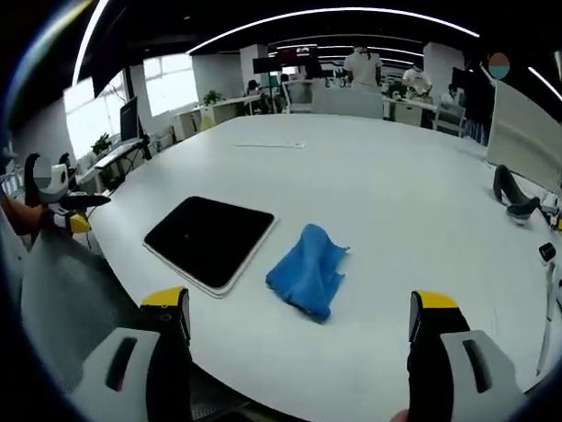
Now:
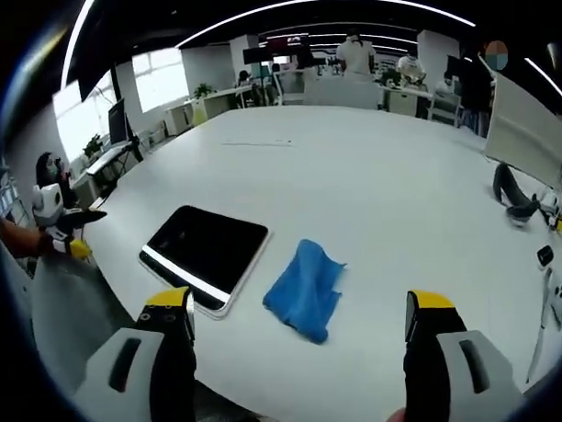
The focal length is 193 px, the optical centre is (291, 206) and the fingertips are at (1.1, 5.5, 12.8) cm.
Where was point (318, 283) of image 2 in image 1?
[321, 264]
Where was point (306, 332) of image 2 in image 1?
[308, 309]
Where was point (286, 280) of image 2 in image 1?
[289, 261]
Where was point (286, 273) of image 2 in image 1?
[289, 254]
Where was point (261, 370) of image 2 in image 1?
[260, 350]
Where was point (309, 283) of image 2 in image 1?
[312, 264]
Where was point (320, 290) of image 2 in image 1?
[323, 271]
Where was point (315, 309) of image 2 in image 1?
[318, 288]
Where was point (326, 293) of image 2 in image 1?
[329, 274]
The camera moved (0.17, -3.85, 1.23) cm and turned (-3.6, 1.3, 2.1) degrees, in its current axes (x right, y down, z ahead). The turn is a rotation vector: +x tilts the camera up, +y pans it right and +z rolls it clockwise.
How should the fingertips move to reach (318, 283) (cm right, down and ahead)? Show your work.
In image 1: (321, 264)
Lens distortion: too large to triangulate
Depth by eye ≈ 21.6 cm
Right of the camera ≈ 3.2 cm
Down from the camera ≈ 9.1 cm
Offset = (right, down, depth) − fingertips = (3.2, 9.1, 21.6) − (1.1, 5.5, 12.8) = (2.1, 3.6, 8.8) cm
Between the fingers? no
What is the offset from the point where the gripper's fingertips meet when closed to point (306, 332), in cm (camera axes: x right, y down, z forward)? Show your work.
In image 1: (308, 309)
Lens distortion: too large to triangulate
Depth by eye ≈ 17.2 cm
Right of the camera ≈ 1.6 cm
Down from the camera ≈ 13.3 cm
Offset = (right, down, depth) − fingertips = (1.6, 13.3, 17.2) − (1.1, 5.5, 12.8) = (0.5, 7.8, 4.4) cm
Between the fingers? no
